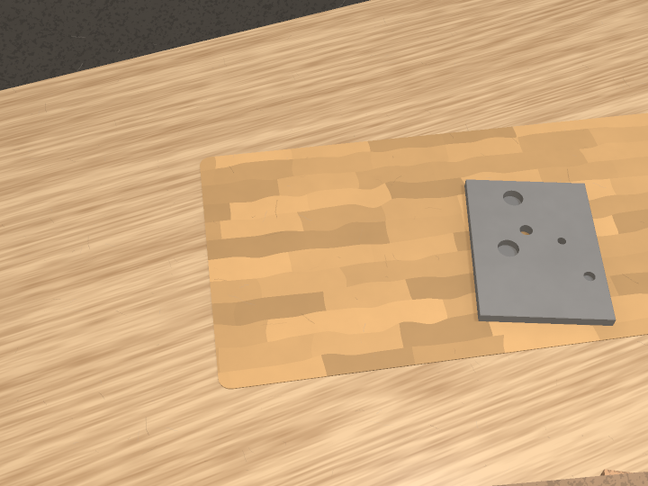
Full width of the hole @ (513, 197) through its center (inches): 0.8
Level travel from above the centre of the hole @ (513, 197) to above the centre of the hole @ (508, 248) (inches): 2.6
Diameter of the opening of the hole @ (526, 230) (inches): 0.5
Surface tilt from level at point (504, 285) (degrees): 0
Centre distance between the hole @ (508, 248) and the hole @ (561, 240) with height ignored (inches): 2.1
